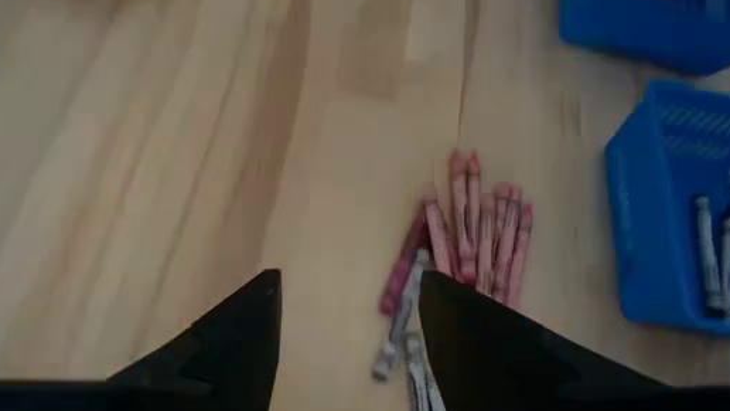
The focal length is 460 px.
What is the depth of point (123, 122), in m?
0.296
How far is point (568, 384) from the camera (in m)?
0.058
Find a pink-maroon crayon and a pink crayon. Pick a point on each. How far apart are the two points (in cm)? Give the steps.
Pink-maroon crayon: at (418, 237), depth ≈ 28.1 cm
Pink crayon: at (518, 261), depth ≈ 28.3 cm
Gap across the image ≈ 6.5 cm
Depth gap = 28.3 - 28.1 = 0.2 cm
Straight-line distance = √(gap across the image² + depth gap²) = √(6.5² + 0.2²) = 6.5 cm
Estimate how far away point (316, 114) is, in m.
0.315
